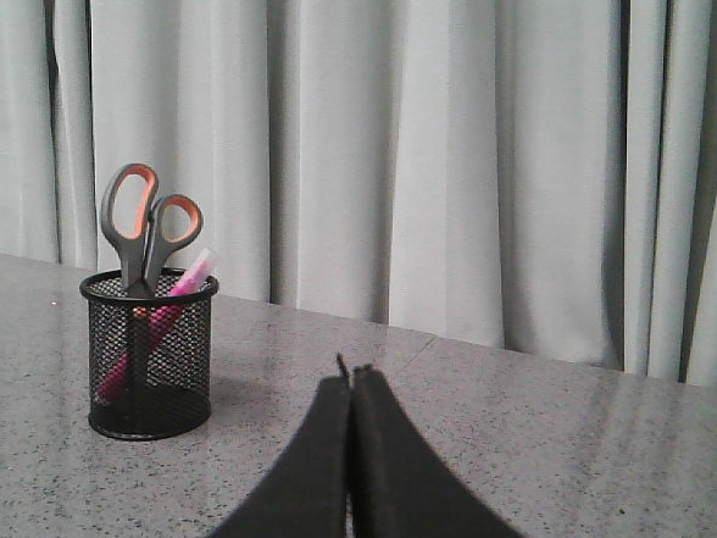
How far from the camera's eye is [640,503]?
36.2 cm

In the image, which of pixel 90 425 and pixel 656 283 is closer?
pixel 90 425

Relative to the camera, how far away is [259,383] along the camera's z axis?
0.496 metres

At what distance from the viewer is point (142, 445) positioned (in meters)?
0.391

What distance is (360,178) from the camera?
0.685m

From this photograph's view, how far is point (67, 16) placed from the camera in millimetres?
766

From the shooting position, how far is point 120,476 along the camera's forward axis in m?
0.355

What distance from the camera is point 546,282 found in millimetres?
649

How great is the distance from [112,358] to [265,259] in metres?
0.366

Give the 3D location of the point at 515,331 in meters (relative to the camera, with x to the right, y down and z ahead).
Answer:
(0.174, 0.069, 0.668)

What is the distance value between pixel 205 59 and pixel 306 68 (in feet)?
0.546

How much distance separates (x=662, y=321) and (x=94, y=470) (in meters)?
0.509

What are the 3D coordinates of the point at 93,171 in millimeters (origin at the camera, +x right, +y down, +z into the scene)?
(-363, -134, 819)

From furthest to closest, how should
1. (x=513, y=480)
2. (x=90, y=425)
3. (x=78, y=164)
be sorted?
1. (x=78, y=164)
2. (x=90, y=425)
3. (x=513, y=480)

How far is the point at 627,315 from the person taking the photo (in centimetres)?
59.8

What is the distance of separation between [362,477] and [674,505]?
0.348 m

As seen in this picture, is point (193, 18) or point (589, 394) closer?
point (589, 394)

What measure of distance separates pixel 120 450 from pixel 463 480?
21.7 centimetres

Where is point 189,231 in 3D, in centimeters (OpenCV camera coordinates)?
(-13.6, -3.1, 48.1)

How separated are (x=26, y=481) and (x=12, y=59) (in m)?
0.680

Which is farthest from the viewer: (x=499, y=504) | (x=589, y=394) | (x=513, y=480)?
(x=589, y=394)

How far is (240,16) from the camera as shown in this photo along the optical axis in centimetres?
67.9

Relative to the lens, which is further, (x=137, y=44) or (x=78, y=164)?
(x=78, y=164)
